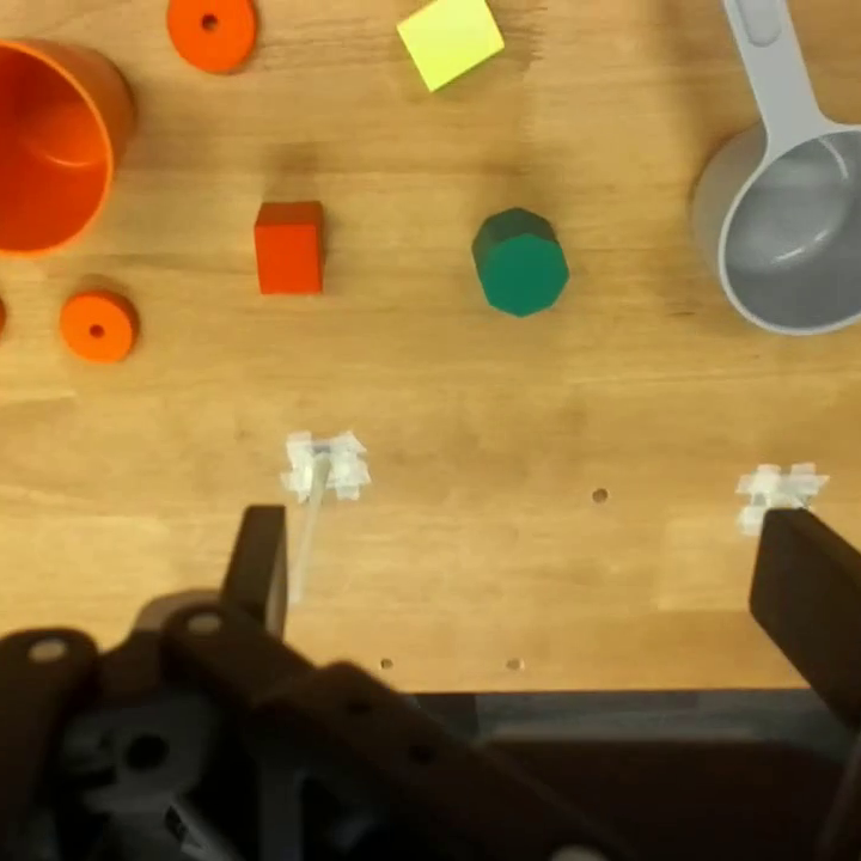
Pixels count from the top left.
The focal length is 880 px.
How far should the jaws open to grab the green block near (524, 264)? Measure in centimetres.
Roughly 3.7cm.
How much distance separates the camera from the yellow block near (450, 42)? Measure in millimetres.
About 347mm from the camera.
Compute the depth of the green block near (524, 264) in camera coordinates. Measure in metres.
That's 0.381m.
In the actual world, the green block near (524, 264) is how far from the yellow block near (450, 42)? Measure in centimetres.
I get 9.5cm.
